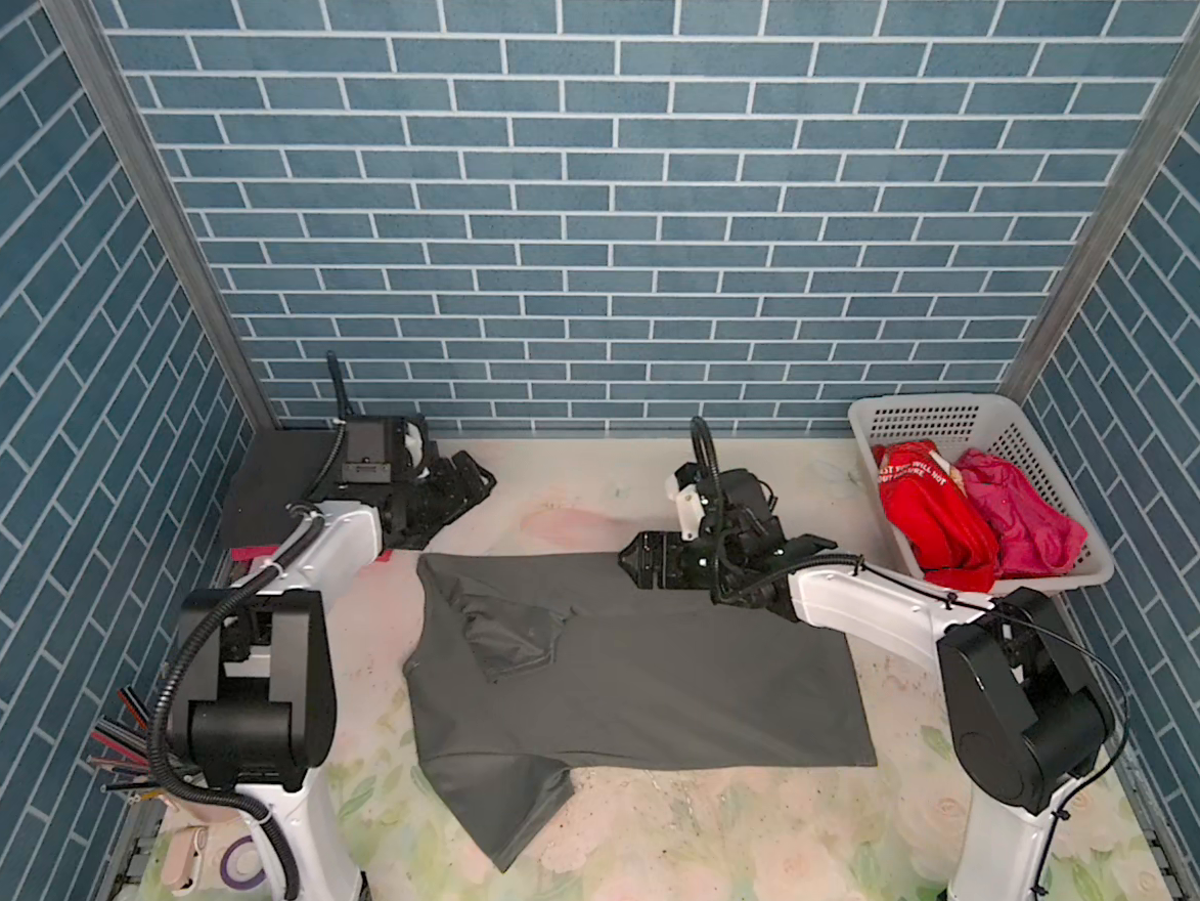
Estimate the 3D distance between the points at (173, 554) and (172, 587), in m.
0.04
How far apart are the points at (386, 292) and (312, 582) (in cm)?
61.2
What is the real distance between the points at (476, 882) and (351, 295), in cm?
78.0
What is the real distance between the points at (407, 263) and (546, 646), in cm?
55.1
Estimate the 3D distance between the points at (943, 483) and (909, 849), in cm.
45.0
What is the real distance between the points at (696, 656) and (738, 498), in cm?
30.4
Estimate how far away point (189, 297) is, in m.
1.03
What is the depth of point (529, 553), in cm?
110.7
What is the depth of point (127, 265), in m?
0.90
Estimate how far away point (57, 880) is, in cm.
77.7
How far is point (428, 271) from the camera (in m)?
1.04
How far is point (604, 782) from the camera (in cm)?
88.2
